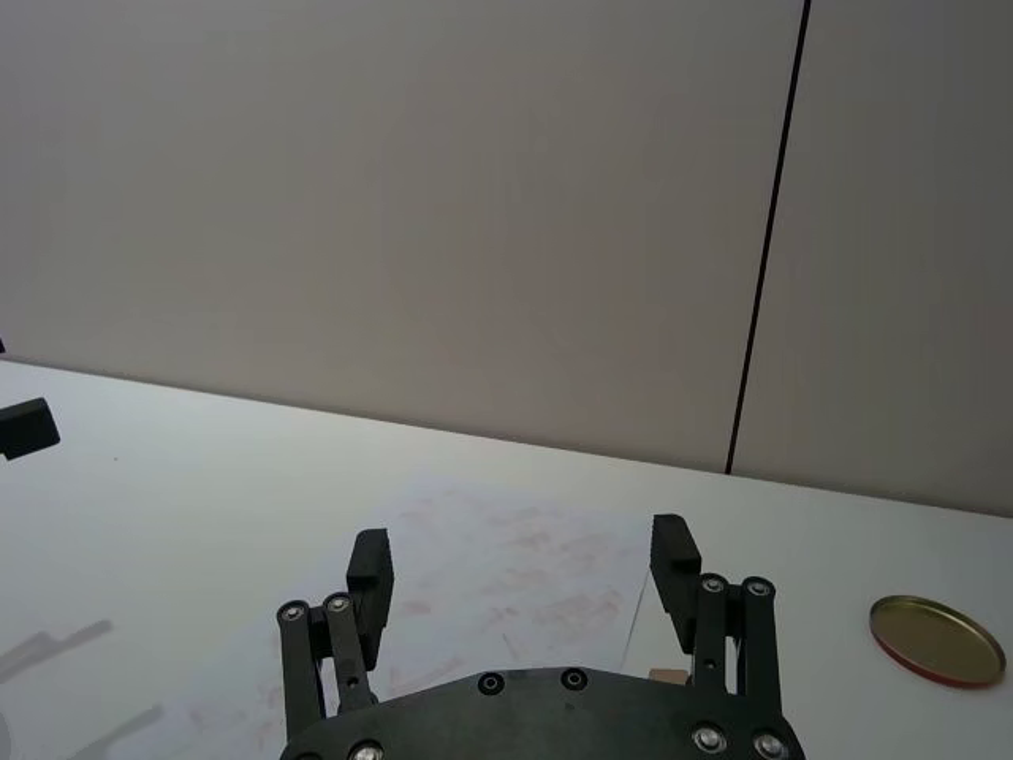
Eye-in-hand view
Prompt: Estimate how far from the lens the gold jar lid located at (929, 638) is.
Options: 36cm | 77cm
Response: 36cm

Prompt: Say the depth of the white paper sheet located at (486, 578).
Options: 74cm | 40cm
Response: 40cm

